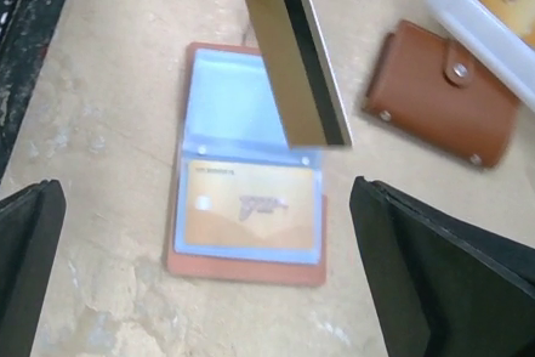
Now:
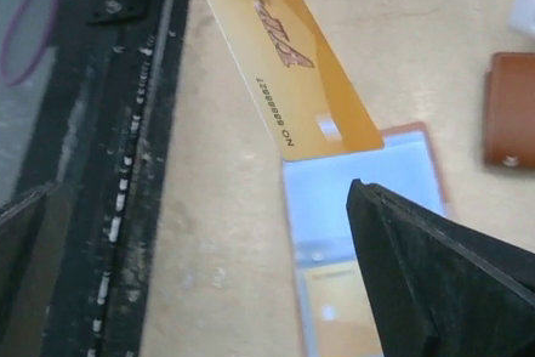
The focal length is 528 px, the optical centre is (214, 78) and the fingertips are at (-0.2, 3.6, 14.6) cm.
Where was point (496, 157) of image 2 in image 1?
[376, 108]
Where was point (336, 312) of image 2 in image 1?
[210, 204]
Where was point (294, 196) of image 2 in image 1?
[197, 88]
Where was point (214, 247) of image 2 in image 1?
[98, 113]
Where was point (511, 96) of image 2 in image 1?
[403, 62]
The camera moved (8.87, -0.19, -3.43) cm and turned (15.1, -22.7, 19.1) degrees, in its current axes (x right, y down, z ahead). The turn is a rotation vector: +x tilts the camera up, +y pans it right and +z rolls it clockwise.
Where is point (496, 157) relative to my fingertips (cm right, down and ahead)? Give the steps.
Match in image 1: (376, 108)
Lens distortion: small
Corrected for the turn = (376, 108) rotated by (-15.1, 22.7, -19.1) degrees = (693, 163)
Disparity in x = 693 − 496 = 197 px
Pixels from centre = 693 − 214 = 479 px
Depth = (focal length × move right − pixels from centre × move ahead) ÷ disparity = (528 × 8.87 − 479 × (-3.43)) ÷ 197 = (4683.36 − (-1642.97)) ÷ 197 = 6326.33 ÷ 197 = 32.1 cm
Right of the camera ≈ 17.3 cm
Down from the camera ≈ 4.8 cm
Offset = (right, down, depth) − fingertips = (17.3, 4.8, 32.1) − (-0.2, 3.6, 14.6) = (17.5, 1.2, 17.5) cm
Between the fingers? no
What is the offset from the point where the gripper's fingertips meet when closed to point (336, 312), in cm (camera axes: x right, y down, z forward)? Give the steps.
Match in image 1: (210, 204)
Lens distortion: small
Corrected for the turn = (210, 204) rotated by (-15.1, 22.7, -19.1) degrees = (520, 340)
Disparity in x = 520 − 336 = 184 px
Pixels from centre = 520 − 214 = 306 px
Depth = (focal length × move right − pixels from centre × move ahead) ÷ disparity = (528 × 8.87 − 306 × (-3.43)) ÷ 184 = (4683.36 − (-1049.58)) ÷ 184 = 5732.94 ÷ 184 = 31.2 cm
Right of the camera ≈ 7.3 cm
Down from the camera ≈ 13.9 cm
Offset = (right, down, depth) − fingertips = (7.3, 13.9, 31.2) − (-0.2, 3.6, 14.6) = (7.5, 10.3, 16.6) cm
Between the fingers? no
